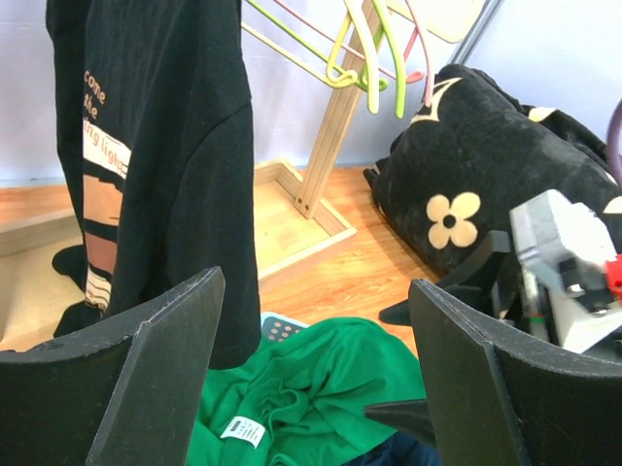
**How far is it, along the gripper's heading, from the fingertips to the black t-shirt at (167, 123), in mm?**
101 mm

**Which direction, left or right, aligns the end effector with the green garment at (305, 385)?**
left

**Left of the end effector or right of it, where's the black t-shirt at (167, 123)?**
left

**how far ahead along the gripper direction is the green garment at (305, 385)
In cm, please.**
4.4 cm

